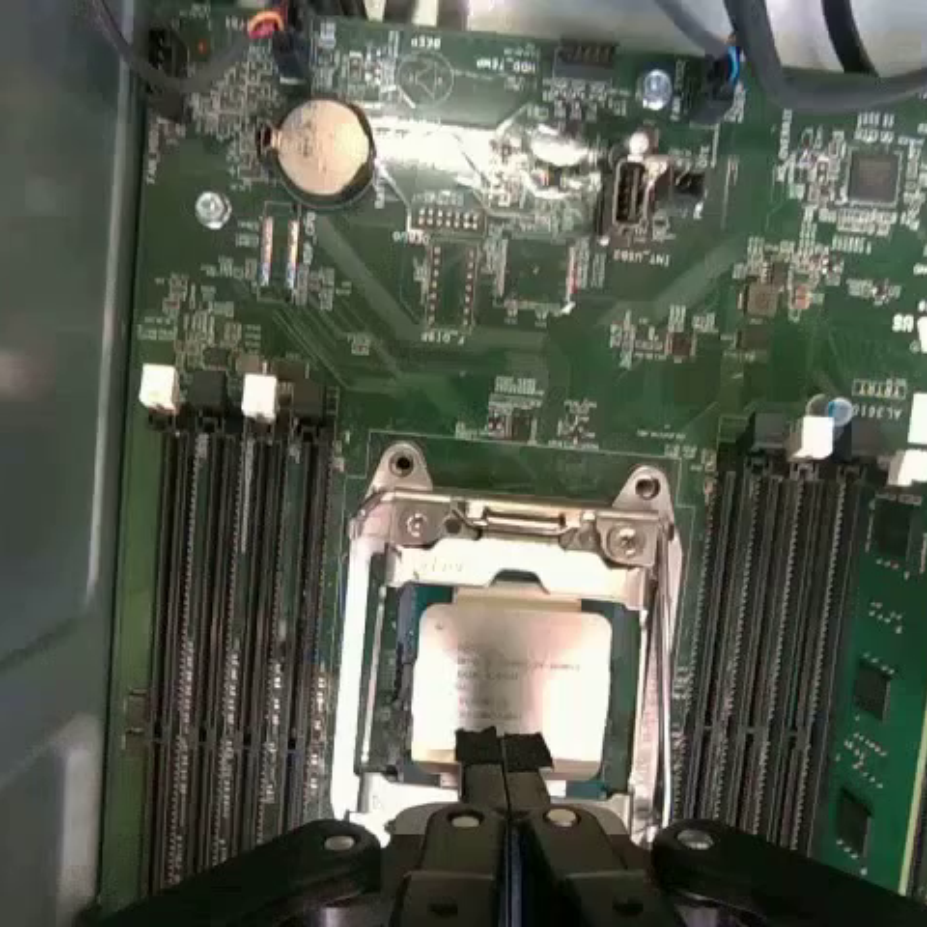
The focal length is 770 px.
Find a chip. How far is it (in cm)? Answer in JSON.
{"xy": [871, 168], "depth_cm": 17.0}
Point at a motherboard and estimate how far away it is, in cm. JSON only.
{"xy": [605, 404], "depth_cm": 17.3}
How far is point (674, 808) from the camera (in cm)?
17.8
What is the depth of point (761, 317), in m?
0.174
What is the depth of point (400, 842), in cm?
11.0
